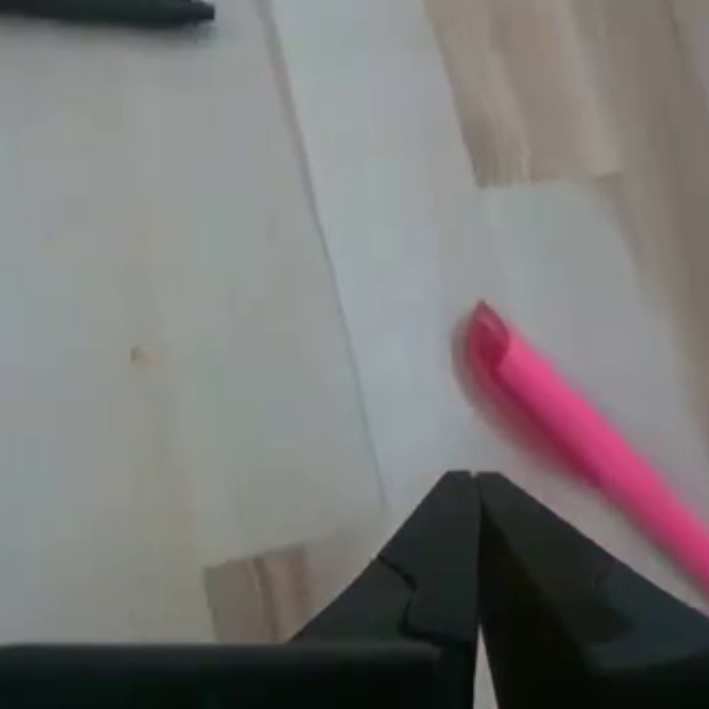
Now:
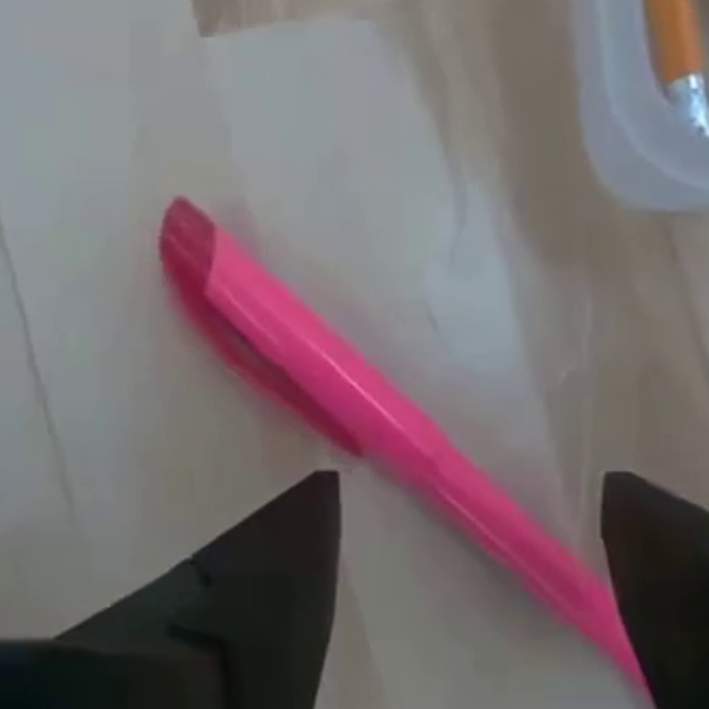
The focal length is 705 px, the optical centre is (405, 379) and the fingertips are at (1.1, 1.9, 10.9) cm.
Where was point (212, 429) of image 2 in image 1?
[487, 465]
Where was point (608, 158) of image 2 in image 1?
out of view
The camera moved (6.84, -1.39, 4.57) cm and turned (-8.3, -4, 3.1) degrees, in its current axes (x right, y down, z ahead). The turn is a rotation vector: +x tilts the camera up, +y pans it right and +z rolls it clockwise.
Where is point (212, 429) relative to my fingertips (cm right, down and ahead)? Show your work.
Same point in image 1: (487, 465)
Lens distortion: small
Without the rotation = (487, 465) rotated by (8.3, 4, -3.1) degrees = (539, 357)
Shift in x = 539 - 212 = 327 px
Pixels from centre = 539 - 405 = 134 px
Depth = (focal length · move right - pixels from centre · move ahead) / shift = (705 · 6.84 - 134 · 4.57) / 327 = (4822.2 - 612.38) / 327 = 4209.82 / 327 = 12.9 cm
Right of the camera = (x - centre x) · depth / focal length = (212 - 405) · 12.9 / 705 = -3.5 cm
Down from the camera = (y - centre y) · depth / focal length = (429 - 379) · 12.9 / 705 = 0.9 cm
Offset = (right, down, depth) - fingertips = (-3.5, 0.9, 12.9) - (1.1, 1.9, 10.9) = (-4.6, -1.0, 2.0) cm
If I closed now, would that point be between the fingertips? no
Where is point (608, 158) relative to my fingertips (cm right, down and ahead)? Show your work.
Same point in image 1: out of view, so can't triangulate
Depth by eye ≈ 13.2 cm
Right of the camera = (x - centre x) · depth / focal length = (608 - 405) · 13.2 / 705 = 3.8 cm
Down from the camera = (y - centre y) · depth / focal length = (158 - 379) · 13.2 / 705 = -4.1 cm
Offset = (right, down, depth) - fingertips = (3.8, -4.1, 13.2) - (1.1, 1.9, 10.9) = (2.7, -6.0, 2.3) cm
If I closed now, would that point be between the fingertips? no
